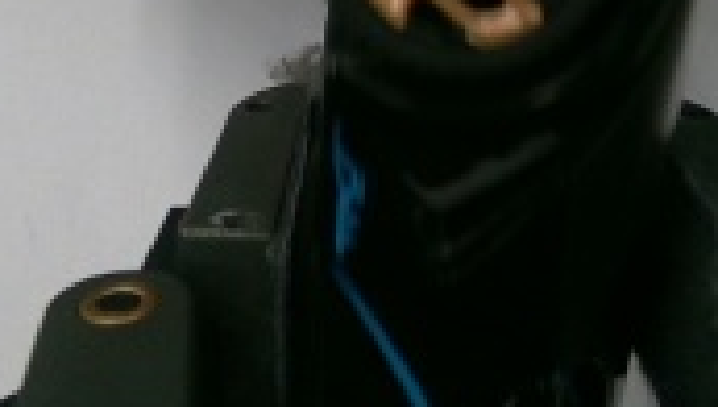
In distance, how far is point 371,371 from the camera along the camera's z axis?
7.9cm

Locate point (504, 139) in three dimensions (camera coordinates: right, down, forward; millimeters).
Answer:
(11, -5, 69)

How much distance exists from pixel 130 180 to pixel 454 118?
127 mm

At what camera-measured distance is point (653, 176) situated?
3.02 inches

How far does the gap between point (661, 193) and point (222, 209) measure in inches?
1.52

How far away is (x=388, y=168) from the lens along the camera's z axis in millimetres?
71

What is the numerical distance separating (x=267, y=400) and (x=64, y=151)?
0.413 feet

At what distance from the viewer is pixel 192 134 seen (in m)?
0.186

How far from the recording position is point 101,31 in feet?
0.642

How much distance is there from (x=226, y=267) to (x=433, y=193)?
0.68 inches

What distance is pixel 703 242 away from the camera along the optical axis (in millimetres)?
74

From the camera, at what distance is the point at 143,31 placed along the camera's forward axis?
19.5cm

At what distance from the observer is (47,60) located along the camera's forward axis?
19.4cm

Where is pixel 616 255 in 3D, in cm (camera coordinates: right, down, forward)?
(2.2, 0.4, 7.8)

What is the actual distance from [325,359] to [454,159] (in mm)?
22

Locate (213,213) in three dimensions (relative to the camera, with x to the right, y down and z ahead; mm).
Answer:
(-12, 1, 74)

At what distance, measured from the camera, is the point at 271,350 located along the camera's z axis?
0.242ft

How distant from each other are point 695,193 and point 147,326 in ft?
0.149
